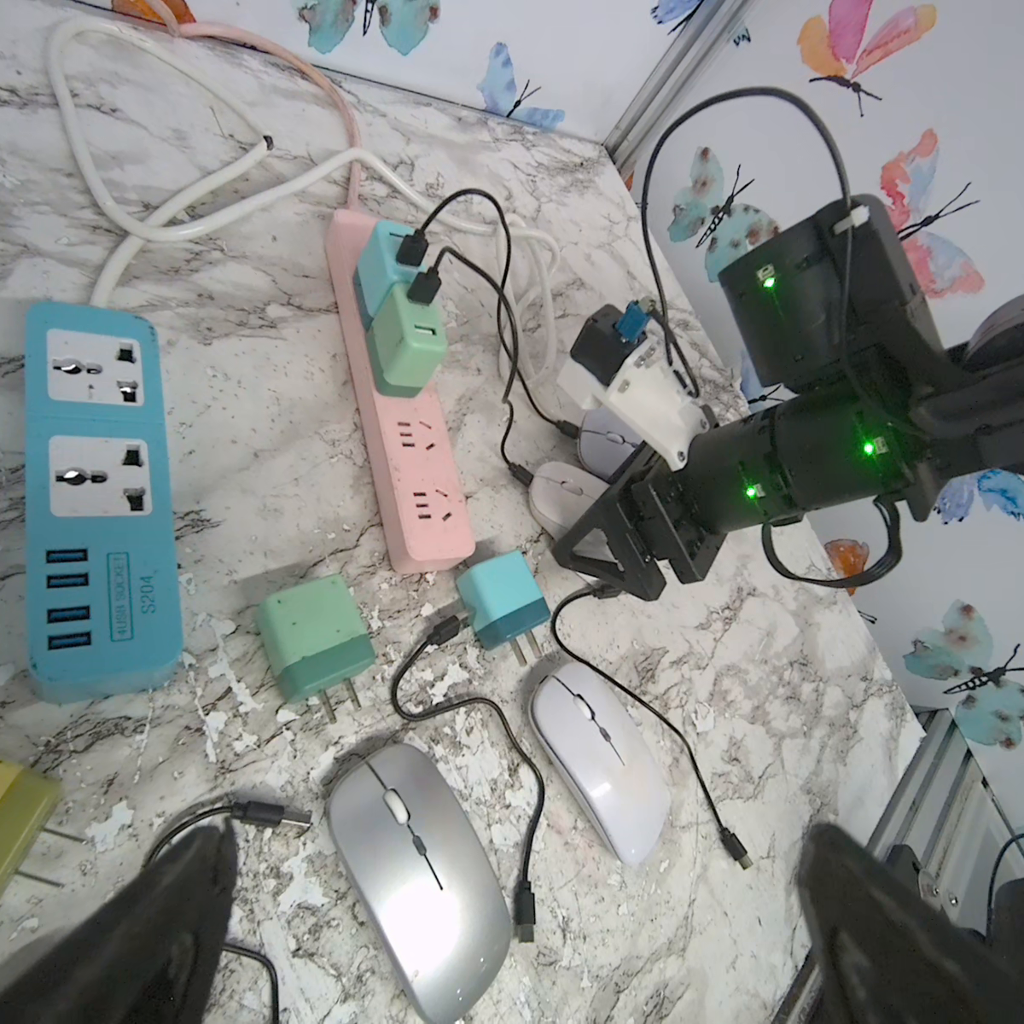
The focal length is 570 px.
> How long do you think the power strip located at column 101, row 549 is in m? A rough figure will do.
About 0.16m.
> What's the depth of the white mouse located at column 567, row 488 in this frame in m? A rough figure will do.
0.41m or so.
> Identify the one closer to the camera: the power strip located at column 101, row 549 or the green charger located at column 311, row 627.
The power strip is closer to the camera.
